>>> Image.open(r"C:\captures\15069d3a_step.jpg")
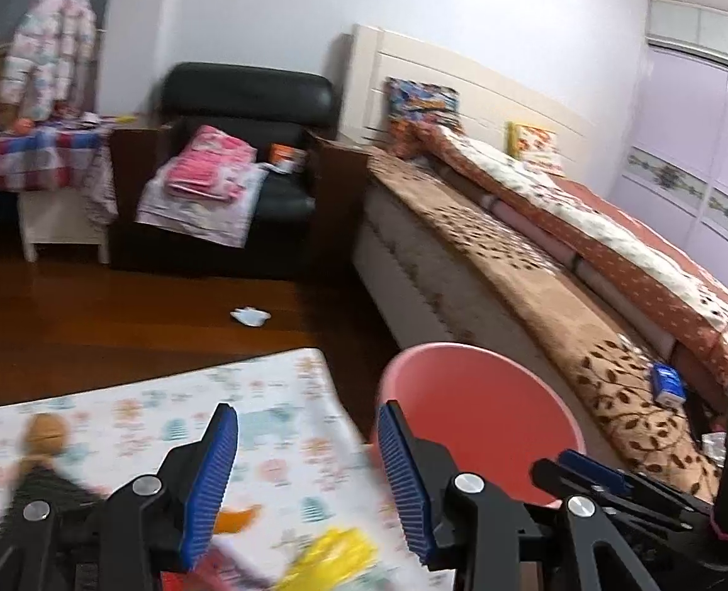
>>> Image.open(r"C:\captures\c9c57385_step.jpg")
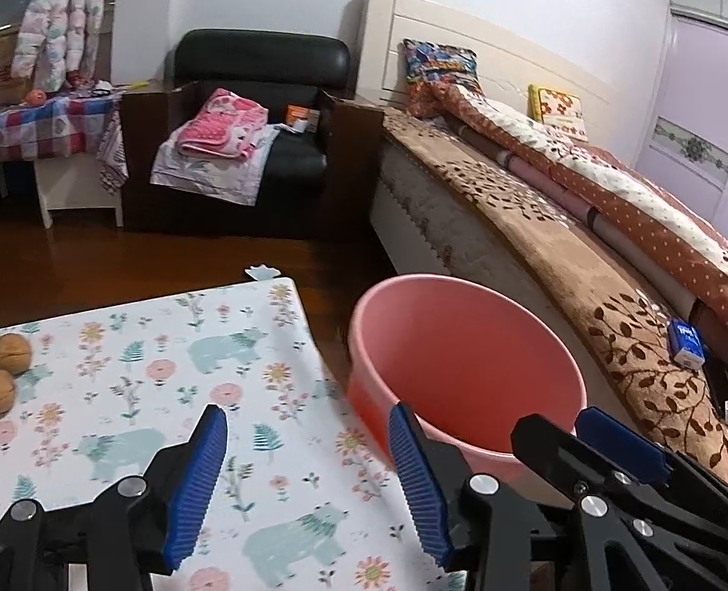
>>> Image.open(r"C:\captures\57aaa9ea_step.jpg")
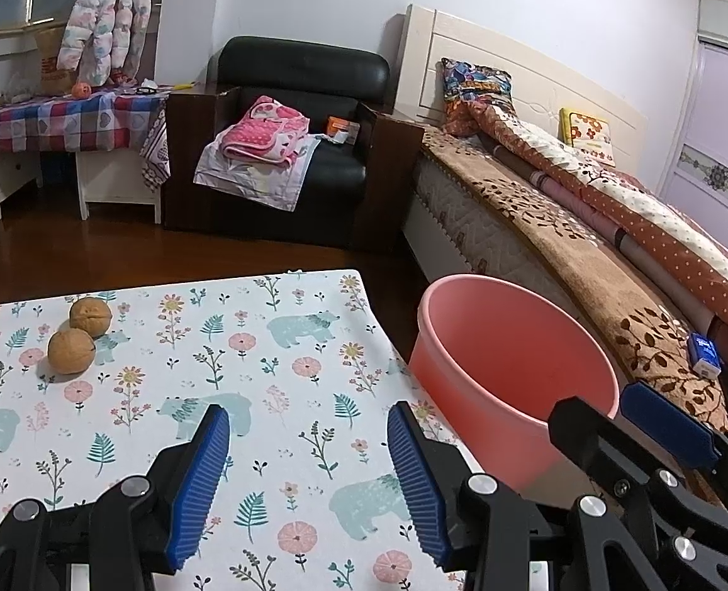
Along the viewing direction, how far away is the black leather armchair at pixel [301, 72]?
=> 1.518 meters
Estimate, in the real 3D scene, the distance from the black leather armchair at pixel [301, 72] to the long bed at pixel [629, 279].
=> 1.523 meters
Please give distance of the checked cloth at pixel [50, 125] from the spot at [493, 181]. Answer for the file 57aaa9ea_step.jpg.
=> 1.543 meters
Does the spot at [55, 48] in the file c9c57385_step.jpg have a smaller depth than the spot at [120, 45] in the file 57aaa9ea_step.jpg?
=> Yes
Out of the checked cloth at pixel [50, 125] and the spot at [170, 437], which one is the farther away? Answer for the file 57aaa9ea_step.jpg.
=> The checked cloth at pixel [50, 125]
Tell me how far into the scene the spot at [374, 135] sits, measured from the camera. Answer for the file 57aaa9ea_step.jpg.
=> 1.256 meters
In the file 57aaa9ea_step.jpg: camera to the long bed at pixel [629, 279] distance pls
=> 0.626 meters
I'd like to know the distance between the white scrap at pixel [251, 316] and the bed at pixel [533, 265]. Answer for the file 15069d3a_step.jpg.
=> 0.859 meters
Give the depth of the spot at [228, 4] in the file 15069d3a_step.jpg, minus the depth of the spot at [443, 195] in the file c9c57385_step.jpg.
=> 0.447 meters
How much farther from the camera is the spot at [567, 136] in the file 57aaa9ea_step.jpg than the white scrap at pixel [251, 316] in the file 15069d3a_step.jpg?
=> 0.607 meters
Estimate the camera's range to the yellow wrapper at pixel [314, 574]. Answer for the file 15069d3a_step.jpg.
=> 0.191 meters
